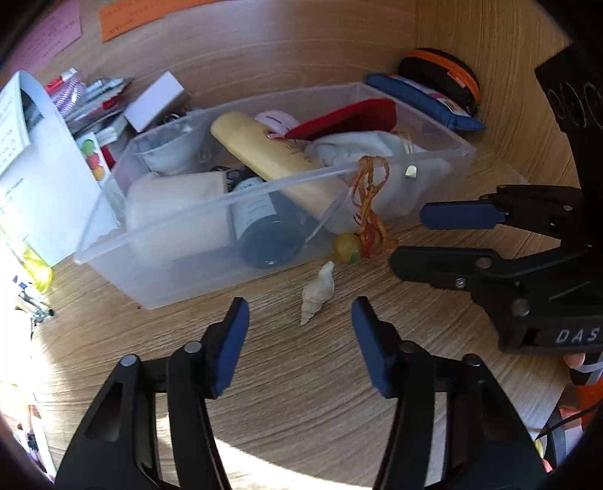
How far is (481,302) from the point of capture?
0.233ft

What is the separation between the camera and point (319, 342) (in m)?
0.128

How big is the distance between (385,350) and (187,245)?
0.333 feet

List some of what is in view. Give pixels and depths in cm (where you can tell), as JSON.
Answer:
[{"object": "yellow bead", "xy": [345, 252], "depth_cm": 14.3}, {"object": "small white seashell", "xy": [318, 291], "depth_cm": 13.5}, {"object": "orange tassel cord", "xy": [368, 213]}, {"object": "dark bottle", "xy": [264, 226], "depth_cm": 11.7}, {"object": "black-and-orange case", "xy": [441, 71], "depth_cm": 23.5}, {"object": "yellow-green bottle", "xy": [34, 264]}]

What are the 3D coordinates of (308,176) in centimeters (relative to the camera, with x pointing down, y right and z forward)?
(-3.1, 0.3, 10.1)

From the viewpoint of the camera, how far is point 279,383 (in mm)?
113

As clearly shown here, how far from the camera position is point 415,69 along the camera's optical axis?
0.271m

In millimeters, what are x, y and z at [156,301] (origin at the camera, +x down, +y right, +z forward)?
(40, -102, 137)

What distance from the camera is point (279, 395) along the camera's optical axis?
109mm

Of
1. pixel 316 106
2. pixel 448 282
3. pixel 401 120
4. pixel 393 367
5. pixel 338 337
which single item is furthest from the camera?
pixel 316 106

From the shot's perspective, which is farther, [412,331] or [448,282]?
[412,331]

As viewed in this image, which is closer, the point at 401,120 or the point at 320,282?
the point at 320,282

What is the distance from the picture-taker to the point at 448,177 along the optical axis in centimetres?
13.5

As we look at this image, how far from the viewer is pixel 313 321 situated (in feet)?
0.447

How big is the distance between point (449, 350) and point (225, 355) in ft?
0.428

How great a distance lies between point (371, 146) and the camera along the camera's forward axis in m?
0.139

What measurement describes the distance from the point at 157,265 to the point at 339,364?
0.117 meters

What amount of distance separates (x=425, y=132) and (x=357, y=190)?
0.102 meters
